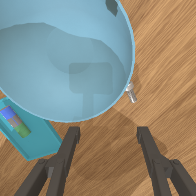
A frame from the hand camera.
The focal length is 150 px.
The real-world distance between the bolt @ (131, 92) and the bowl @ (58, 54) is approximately 13 centimeters.
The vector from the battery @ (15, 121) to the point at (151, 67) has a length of 26 centimeters.
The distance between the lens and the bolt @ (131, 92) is 24 centimeters.
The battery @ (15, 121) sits 28 centimeters from the camera.
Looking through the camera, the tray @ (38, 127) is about 30 centimeters away.
